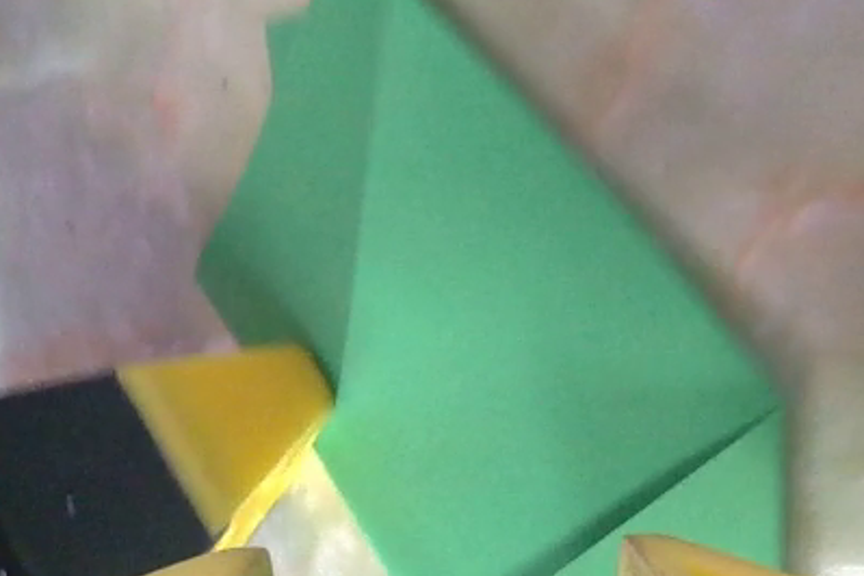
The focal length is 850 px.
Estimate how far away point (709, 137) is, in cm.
11.2
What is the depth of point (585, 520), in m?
0.14
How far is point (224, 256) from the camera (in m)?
0.19
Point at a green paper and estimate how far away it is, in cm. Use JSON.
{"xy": [535, 369], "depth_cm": 13.9}
